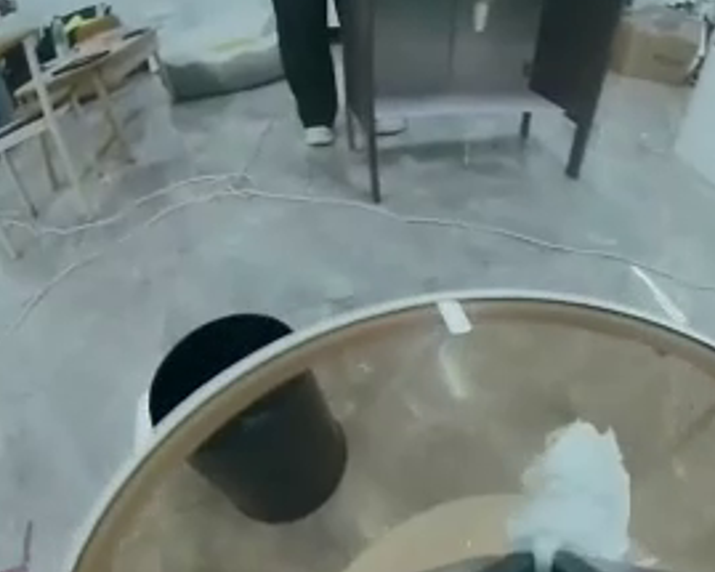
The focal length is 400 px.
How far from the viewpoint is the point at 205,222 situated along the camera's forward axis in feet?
4.368

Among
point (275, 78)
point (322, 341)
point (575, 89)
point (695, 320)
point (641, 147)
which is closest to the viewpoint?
point (322, 341)

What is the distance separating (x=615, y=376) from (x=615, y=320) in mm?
49

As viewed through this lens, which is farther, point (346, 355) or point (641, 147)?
point (641, 147)

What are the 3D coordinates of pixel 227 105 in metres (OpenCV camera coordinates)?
(-0.726, -0.941, 2.235)

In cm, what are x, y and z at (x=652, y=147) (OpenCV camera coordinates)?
(133.5, -75.2, 156.6)

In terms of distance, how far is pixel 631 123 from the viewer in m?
1.804

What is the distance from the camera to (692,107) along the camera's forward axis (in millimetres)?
1358

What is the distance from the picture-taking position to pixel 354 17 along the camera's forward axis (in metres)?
1.131

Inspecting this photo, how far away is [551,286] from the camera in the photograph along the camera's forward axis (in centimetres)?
91.5

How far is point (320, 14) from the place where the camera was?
1.468 metres

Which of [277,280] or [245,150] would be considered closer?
[277,280]

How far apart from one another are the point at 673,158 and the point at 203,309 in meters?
1.967

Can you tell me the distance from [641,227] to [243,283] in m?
1.180

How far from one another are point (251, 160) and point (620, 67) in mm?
2998

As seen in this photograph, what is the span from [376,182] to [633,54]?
2943 millimetres

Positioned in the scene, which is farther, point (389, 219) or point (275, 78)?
point (275, 78)

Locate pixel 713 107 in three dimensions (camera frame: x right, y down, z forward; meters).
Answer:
(1.416, -0.883, 1.236)

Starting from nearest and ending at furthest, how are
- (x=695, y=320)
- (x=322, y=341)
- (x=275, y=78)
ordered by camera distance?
(x=322, y=341), (x=695, y=320), (x=275, y=78)

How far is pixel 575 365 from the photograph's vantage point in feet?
0.924

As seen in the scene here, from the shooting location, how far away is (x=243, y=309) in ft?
3.300

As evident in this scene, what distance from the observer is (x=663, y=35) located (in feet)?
7.941

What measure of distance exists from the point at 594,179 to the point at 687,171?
58.0 cm
